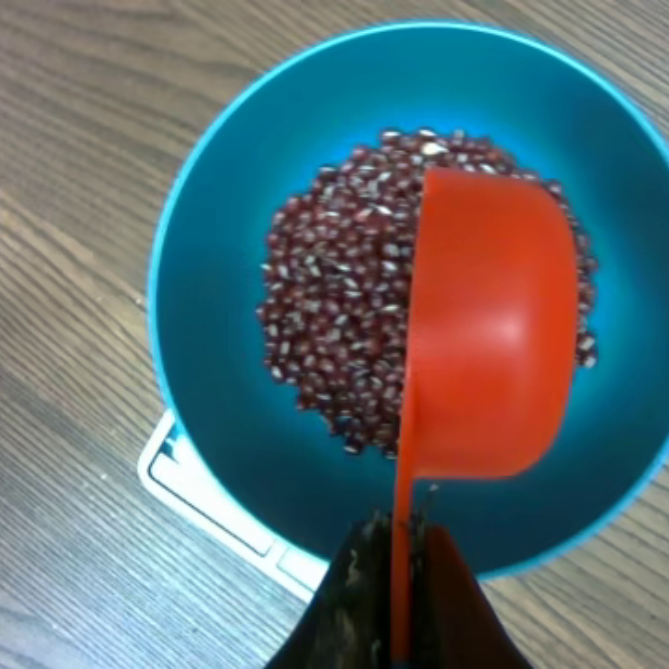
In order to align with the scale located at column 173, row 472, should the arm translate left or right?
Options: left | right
left
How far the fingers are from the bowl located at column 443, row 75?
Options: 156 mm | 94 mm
156 mm
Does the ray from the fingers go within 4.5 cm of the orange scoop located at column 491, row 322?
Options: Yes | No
Yes
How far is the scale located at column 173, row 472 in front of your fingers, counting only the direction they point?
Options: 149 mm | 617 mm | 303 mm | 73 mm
149 mm
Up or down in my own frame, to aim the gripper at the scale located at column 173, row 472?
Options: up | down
down
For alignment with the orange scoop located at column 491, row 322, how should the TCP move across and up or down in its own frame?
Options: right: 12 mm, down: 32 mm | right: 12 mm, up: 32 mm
right: 12 mm, up: 32 mm
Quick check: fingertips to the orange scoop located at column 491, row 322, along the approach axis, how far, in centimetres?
1.7 cm
